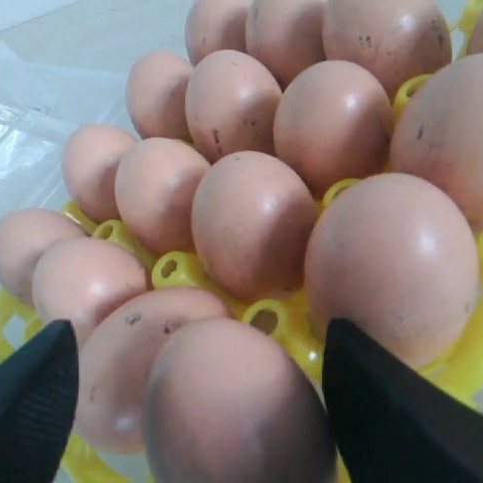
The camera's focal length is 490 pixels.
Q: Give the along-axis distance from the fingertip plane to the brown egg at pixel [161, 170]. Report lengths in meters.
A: Around 0.071 m
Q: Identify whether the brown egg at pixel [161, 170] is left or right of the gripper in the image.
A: Left
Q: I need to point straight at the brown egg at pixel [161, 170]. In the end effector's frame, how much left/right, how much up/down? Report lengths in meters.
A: Left: 0.015 m; up: 0.027 m
